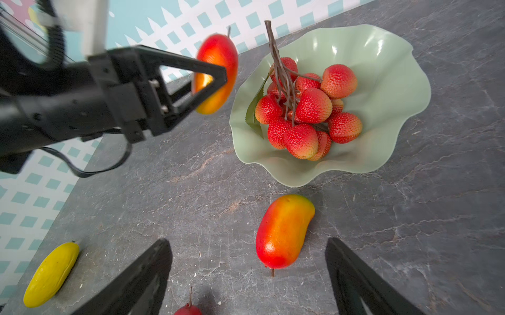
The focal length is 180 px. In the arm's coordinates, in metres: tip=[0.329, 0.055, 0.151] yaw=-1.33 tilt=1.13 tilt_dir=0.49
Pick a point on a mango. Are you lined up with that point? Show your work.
Mango: at (290, 213)
Spot straight below the gripper: (304, 265)
Gap right in the image ≈ 0.002 m
Gap up in the image ≈ 0.043 m
Image right, in the arm's axes = (cos(yaw), sin(yaw)) = (cos(-1.33), sin(-1.33)) = (0.238, -0.971)
Image up, in the arm's axes = (-sin(yaw), cos(yaw)) = (0.971, 0.238)
Move = gap right * image right + gap up * image up = 0.002 * (0.238, -0.971) + 0.043 * (0.971, 0.238) = (0.042, 0.008) m
New position = tip + move = (0.329, 0.055) + (0.042, 0.008) = (0.371, 0.063) m
Length of the move = sqrt(0.042^2 + 0.008^2) = 0.043 m
Lined up (within 0.02 m)? 0.043 >= 0.02, so no
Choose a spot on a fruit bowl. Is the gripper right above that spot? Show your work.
Fruit bowl: at (392, 95)
Spot straight below the gripper: (304, 265)
Gap right in the image ≈ 0.133 m
Gap up in the image ≈ 0.141 m
Image right, in the arm's axes = (cos(yaw), sin(yaw)) = (cos(-1.33), sin(-1.33)) = (0.238, -0.971)
Image up, in the arm's axes = (-sin(yaw), cos(yaw)) = (0.971, 0.238)
Move = gap right * image right + gap up * image up = 0.133 * (0.238, -0.971) + 0.141 * (0.971, 0.238) = (0.169, -0.096) m
New position = tip + move = (0.329, 0.055) + (0.169, -0.096) = (0.498, -0.041) m
Length of the move = sqrt(0.169^2 + (-0.096)^2) = 0.194 m
Lined up (within 0.02 m)? 0.194 >= 0.02, so no
